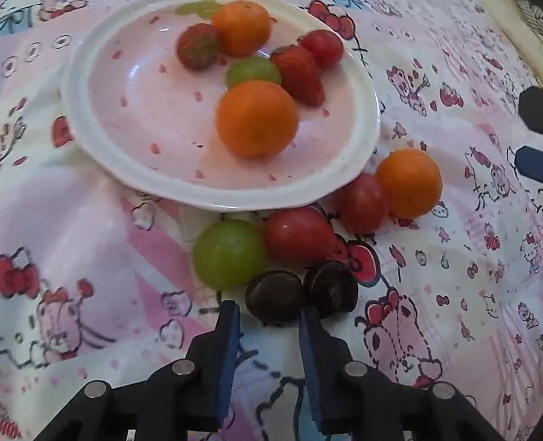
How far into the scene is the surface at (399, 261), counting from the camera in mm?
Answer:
The distance from the camera to the surface at (399, 261) is 160 millimetres.
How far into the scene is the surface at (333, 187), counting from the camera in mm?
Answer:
The distance from the camera to the surface at (333, 187) is 143 millimetres.
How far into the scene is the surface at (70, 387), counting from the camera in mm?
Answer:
The distance from the camera to the surface at (70, 387) is 89 millimetres.
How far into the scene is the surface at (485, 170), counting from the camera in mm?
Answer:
The distance from the camera to the surface at (485, 170) is 201 millimetres.
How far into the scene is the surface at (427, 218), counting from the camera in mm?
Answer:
The distance from the camera to the surface at (427, 218) is 181 millimetres.
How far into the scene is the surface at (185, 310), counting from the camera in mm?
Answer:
The distance from the camera to the surface at (185, 310) is 124 millimetres.
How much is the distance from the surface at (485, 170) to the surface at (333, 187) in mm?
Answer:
In the real scene, the surface at (485, 170) and the surface at (333, 187) are separated by 166 millimetres, point to point.
